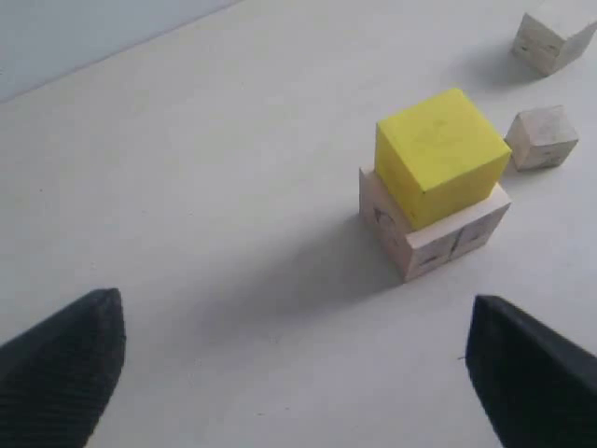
State whether the small wood cube at (556, 32) appears to the right or left of the fingertips in the image.
right

Is the small wood cube at (556, 32) to the left or right of the yellow cube at (442, 158) in the image?
right

Ignoring left and right, is the small wood cube at (556, 32) up or down from the yellow cube at (442, 158) in the picture?
up

To reach where the small wood cube at (556, 32) sits, must the yellow cube at (442, 158) move closer to the camera or farther from the camera?
farther

